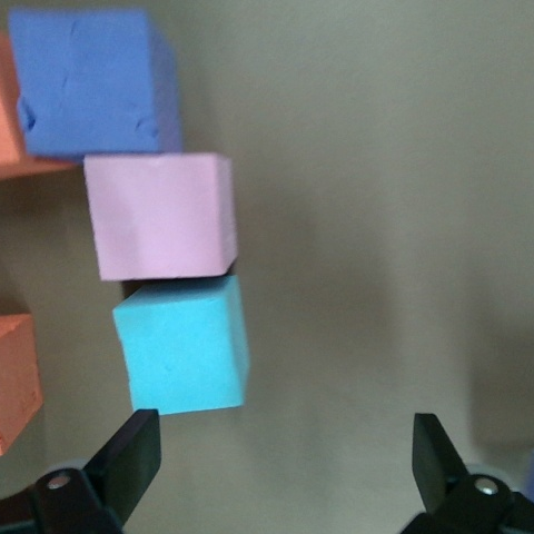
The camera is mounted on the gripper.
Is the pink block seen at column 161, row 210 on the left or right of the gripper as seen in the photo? The answer is left.
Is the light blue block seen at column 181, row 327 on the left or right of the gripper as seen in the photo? The answer is left.
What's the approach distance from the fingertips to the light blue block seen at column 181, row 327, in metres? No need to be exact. About 0.05 metres along the axis.
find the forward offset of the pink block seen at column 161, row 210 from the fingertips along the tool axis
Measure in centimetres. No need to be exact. I'd say 5 centimetres.
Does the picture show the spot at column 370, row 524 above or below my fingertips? The spot at column 370, row 524 appears below the fingertips in the picture.
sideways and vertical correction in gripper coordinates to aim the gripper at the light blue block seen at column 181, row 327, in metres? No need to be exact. The gripper should go 0.05 metres left and 0.03 metres up.
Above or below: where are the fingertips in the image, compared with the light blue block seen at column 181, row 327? The fingertips appear below the light blue block seen at column 181, row 327 in the image.
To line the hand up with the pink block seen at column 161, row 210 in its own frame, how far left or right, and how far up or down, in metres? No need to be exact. The alignment correction needed for the pink block seen at column 161, row 210 in the end effector's frame is 0.06 metres left and 0.09 metres up.
